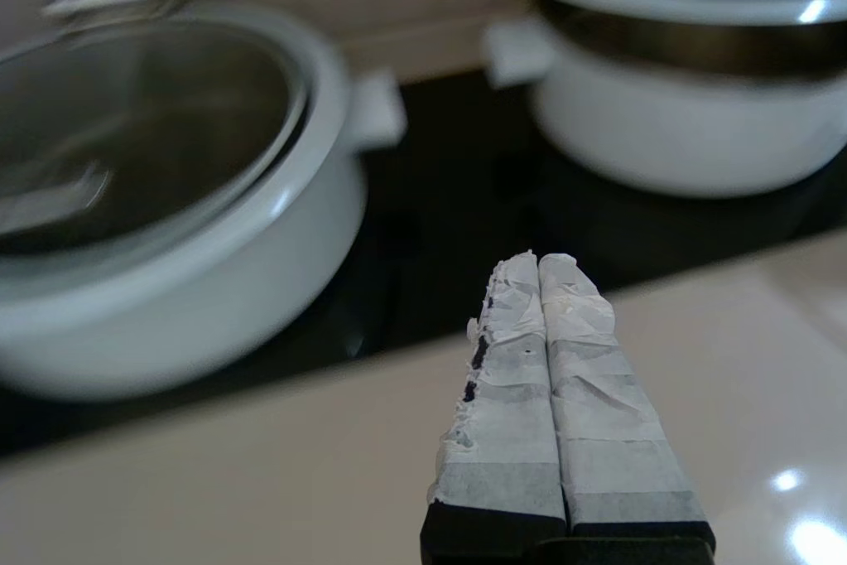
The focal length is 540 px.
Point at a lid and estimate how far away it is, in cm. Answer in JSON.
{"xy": [129, 121], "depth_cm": 45.1}
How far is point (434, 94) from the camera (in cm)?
60.6
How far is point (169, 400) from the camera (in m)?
0.382
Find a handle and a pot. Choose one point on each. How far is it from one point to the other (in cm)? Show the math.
Handle: at (515, 48), depth ≈ 46.7 cm
Pot: at (132, 292), depth ≈ 30.0 cm
Gap in the image plane ≈ 31.0 cm
Depth gap = 46.7 - 30.0 = 16.7 cm
Total distance = √(gap in the image plane² + depth gap²) = √(31.0² + 16.7²) = 35.2 cm
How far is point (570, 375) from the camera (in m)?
0.097
